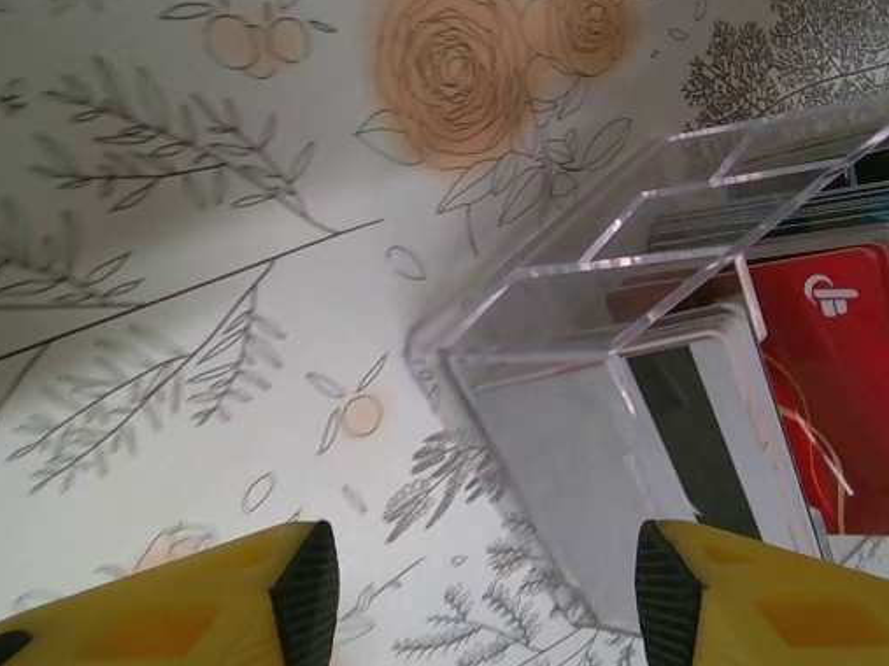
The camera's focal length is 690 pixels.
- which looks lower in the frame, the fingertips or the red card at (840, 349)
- The fingertips are lower in the frame.
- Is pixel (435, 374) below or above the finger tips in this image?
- Pixel (435, 374) appears above the finger tips in the image.
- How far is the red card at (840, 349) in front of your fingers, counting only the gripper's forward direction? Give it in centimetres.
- Still 5.8 centimetres.
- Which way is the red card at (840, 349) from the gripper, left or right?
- My answer: right.
